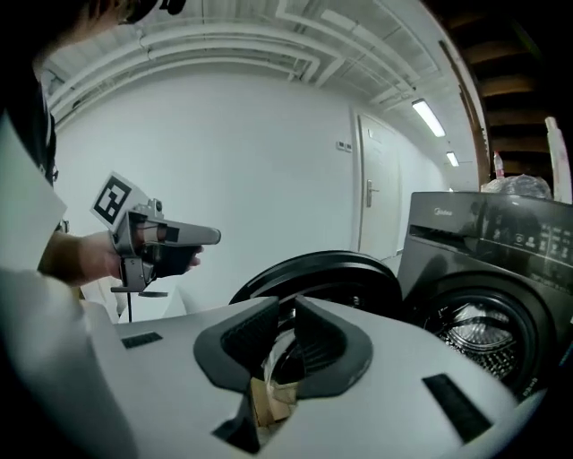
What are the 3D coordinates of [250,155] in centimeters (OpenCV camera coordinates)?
(-31.0, -63.7, 103.1)

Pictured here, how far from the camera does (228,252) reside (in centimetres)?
110.1

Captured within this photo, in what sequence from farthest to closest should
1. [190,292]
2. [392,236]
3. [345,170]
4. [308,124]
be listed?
[392,236] > [345,170] > [308,124] > [190,292]

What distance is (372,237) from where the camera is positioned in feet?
5.31

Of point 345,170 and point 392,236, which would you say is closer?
point 345,170

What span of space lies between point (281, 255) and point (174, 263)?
43.67 inches

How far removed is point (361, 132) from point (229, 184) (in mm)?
1623

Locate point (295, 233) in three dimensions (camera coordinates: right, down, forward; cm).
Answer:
(8.4, 2.4, 127.6)

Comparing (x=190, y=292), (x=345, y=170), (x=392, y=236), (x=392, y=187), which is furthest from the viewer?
(x=392, y=236)

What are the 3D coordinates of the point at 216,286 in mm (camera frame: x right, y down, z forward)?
(-645, 504, 1097)

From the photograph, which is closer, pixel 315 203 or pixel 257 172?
pixel 257 172

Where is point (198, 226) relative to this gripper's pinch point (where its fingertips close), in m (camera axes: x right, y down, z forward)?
(-0.117, -0.060, 0.062)

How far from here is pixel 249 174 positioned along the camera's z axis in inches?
41.62

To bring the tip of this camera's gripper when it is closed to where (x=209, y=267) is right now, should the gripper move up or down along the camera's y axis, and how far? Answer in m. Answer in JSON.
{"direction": "down", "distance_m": 0.265}

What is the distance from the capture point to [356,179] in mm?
1398

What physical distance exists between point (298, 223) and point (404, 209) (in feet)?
6.31

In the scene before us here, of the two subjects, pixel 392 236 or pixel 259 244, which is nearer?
pixel 259 244

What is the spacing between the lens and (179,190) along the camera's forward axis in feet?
2.96

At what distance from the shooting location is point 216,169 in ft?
3.18

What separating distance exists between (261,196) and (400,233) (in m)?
2.26

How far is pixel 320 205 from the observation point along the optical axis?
4.307 feet

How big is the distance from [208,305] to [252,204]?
1040mm

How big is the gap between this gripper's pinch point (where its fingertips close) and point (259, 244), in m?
1.10

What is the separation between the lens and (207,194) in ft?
3.22

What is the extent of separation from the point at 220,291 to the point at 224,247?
0.43m

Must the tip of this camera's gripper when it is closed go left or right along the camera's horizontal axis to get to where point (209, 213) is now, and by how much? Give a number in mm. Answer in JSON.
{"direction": "left", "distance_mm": 631}

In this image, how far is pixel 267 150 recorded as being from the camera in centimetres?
106.4
